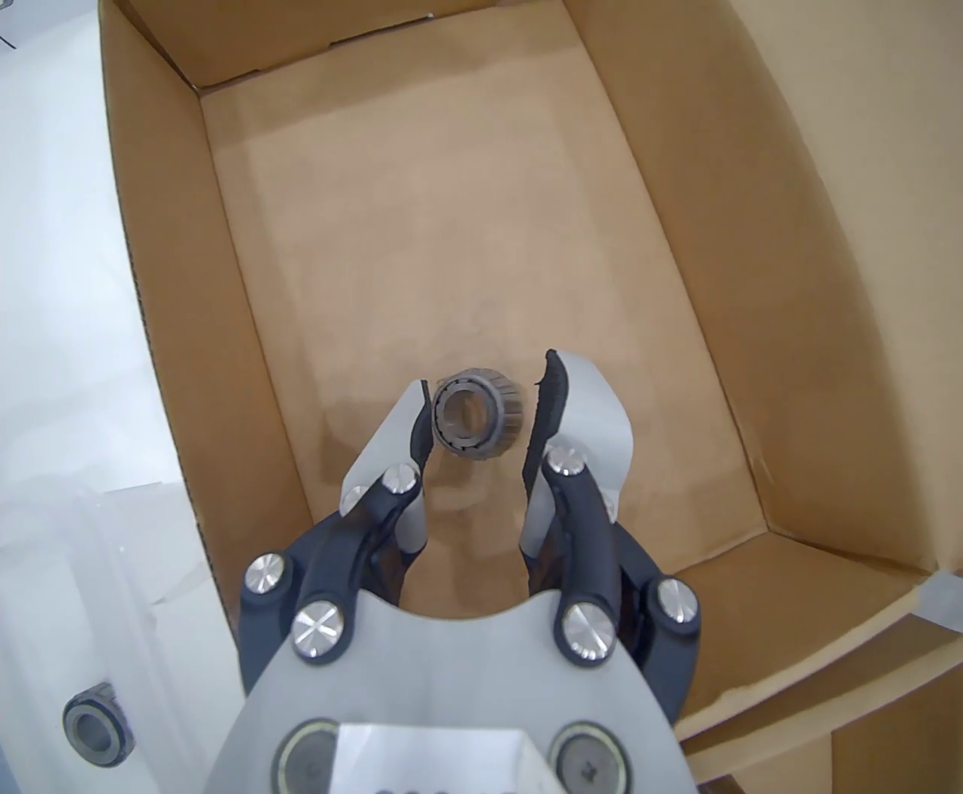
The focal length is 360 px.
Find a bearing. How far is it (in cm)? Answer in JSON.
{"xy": [477, 416], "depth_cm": 13.0}
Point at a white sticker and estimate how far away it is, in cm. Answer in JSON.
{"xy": [432, 759], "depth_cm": 4.2}
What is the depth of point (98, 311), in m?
0.168
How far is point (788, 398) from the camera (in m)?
0.133
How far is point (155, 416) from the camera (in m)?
0.165
